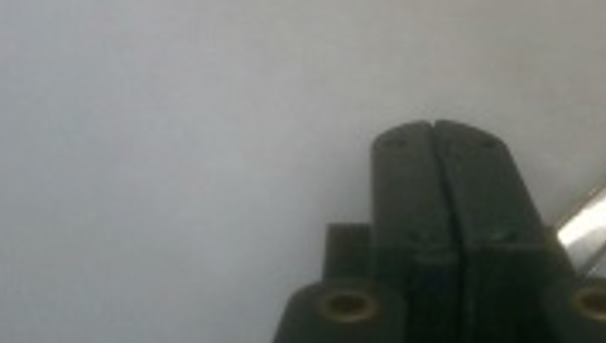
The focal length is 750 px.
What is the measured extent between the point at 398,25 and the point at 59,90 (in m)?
0.06

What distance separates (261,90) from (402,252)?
2.08 inches

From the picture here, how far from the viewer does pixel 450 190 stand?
8.2 centimetres

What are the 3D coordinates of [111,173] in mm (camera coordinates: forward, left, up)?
(118, 29, 0)

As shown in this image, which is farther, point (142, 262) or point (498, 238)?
point (142, 262)

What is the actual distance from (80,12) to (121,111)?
0.77 inches

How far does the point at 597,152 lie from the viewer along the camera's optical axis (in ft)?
0.36

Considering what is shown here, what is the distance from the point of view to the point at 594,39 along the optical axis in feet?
0.38

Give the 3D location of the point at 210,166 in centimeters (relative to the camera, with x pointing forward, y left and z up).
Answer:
(11.7, 1.4, 0.1)

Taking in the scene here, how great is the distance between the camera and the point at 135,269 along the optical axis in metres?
0.11

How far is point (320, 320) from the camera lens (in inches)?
2.66

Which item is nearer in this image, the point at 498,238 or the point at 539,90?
the point at 498,238

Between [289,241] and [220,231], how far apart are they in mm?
10

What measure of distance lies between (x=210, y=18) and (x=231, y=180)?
28 millimetres

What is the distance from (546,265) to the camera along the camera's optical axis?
0.237 feet

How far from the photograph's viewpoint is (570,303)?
6.8 centimetres

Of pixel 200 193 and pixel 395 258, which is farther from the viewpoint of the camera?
pixel 200 193

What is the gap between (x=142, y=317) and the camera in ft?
0.37

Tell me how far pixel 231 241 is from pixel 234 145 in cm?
1.5

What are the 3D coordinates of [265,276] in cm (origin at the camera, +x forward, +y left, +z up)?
(11.2, 0.5, -1.5)

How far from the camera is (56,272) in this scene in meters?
0.12
